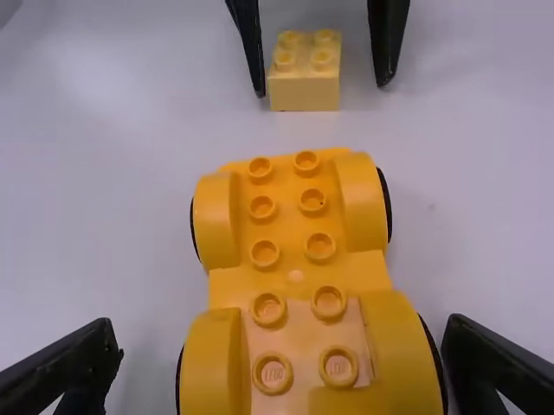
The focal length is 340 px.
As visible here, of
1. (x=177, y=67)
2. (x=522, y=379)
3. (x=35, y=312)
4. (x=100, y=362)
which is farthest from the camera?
(x=177, y=67)

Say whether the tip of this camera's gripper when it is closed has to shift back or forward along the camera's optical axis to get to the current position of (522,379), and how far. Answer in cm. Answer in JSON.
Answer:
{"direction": "back", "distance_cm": 3.0}

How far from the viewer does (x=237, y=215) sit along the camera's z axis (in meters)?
0.10

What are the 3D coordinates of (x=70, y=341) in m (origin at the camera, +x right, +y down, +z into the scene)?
(-0.048, 0.030, 0.077)

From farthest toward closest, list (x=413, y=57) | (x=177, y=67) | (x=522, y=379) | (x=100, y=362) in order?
(x=177, y=67), (x=413, y=57), (x=100, y=362), (x=522, y=379)

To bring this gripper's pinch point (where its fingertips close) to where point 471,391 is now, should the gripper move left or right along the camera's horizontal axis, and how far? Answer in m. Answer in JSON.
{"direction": "right", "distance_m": 0.047}

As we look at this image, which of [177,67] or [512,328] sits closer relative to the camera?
[512,328]

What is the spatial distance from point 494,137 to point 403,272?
7.5 centimetres

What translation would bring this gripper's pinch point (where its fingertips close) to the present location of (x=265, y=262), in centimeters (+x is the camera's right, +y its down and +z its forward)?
(-0.4, -2.1, 0.1)

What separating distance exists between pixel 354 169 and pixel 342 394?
0.198 feet

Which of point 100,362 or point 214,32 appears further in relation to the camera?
point 214,32

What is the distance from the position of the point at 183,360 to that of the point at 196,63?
176 millimetres

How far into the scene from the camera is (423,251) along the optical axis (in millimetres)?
119

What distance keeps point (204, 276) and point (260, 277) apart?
1.47 inches

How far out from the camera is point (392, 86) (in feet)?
0.55

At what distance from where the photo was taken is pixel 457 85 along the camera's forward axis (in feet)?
0.53

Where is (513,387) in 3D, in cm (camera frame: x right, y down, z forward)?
(4.7, 3.5, 6.7)

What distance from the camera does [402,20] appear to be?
140 mm

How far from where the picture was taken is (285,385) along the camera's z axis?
7.9 cm

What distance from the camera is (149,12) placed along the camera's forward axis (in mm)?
245

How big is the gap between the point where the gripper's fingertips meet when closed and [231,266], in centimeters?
2.4

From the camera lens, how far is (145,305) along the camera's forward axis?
12.2 cm

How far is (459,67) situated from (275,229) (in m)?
0.14

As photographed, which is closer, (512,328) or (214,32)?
(512,328)

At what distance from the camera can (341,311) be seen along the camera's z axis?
86 mm

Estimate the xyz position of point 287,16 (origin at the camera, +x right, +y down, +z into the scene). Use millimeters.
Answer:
(6, -124, 214)

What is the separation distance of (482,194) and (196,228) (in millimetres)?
105
